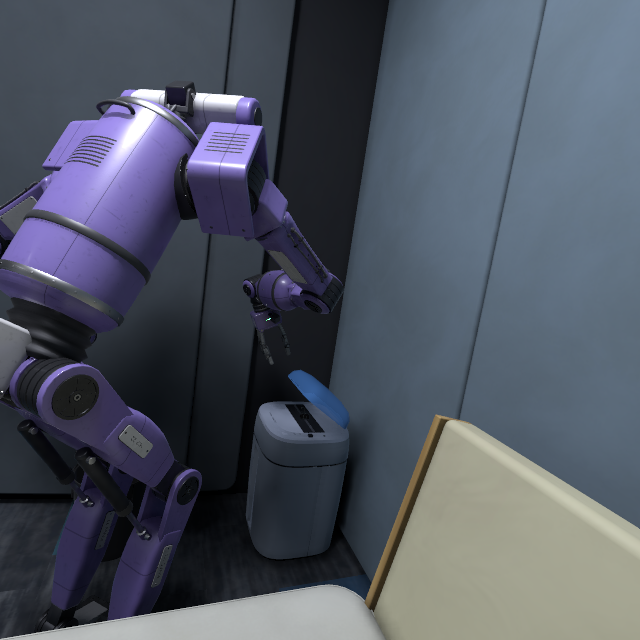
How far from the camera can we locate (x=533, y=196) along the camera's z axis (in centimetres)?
85.2

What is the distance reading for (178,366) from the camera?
4.883 ft

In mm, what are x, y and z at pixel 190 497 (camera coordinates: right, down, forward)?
(-312, 427, 962)

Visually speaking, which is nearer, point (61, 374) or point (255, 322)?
point (61, 374)

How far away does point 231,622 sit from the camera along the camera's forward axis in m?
0.712

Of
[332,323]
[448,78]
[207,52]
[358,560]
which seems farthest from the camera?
[332,323]

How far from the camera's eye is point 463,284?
1.031 meters

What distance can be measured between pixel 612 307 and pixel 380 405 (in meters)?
0.806

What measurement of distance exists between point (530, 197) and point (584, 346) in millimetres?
341

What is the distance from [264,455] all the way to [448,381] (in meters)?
0.683

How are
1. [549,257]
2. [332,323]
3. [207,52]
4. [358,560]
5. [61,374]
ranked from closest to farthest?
[61,374], [549,257], [207,52], [358,560], [332,323]

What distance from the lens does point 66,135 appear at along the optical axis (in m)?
0.903

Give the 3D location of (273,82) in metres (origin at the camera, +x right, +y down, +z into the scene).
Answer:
(-0.165, -0.843, 1.419)

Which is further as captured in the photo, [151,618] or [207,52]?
[207,52]

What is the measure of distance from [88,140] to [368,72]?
123.2 cm

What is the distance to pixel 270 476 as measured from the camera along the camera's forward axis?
1.331 metres

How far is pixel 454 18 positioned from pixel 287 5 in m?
0.592

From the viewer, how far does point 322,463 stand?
134.3cm

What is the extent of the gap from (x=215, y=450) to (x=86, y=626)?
0.932 metres

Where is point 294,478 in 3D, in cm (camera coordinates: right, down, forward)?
(-8.4, 52.4, 132.1)

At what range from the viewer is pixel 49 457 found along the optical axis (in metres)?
0.859

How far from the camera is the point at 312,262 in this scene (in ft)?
3.185

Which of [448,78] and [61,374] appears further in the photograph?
[448,78]
